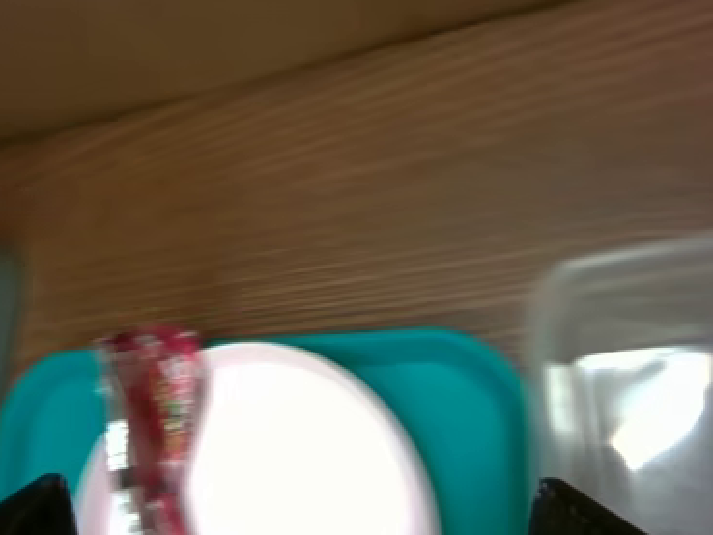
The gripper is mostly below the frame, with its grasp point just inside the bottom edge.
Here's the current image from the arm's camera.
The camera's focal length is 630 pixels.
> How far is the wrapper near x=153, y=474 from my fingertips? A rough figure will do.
It's 23 centimetres.
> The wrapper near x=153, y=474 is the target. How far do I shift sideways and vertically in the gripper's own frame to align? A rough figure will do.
The gripper should go 7 centimetres to the left and 14 centimetres down.
